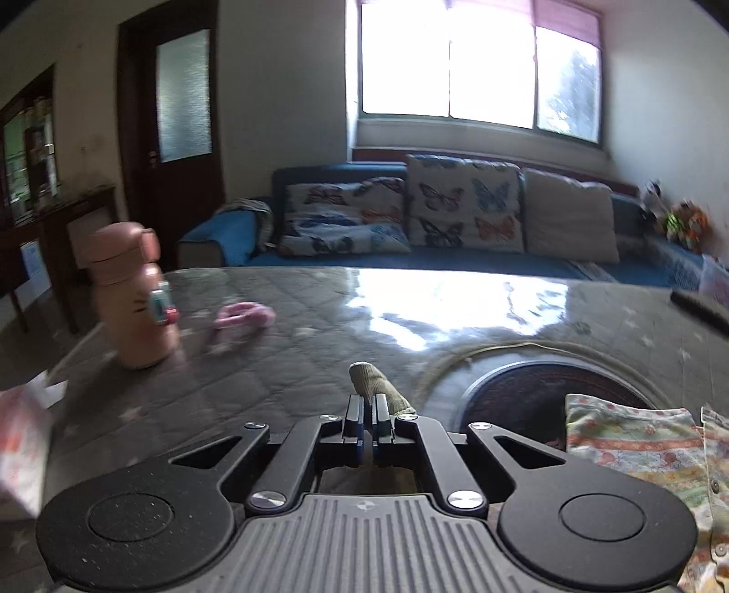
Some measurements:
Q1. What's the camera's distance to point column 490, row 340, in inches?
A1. 14.2 in

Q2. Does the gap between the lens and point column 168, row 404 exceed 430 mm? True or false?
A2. false

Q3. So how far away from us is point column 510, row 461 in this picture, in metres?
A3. 0.072 m

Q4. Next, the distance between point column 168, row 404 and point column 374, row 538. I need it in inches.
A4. 11.5 in

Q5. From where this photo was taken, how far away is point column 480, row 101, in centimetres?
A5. 209.5 cm

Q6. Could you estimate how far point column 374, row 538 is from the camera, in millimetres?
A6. 49 mm

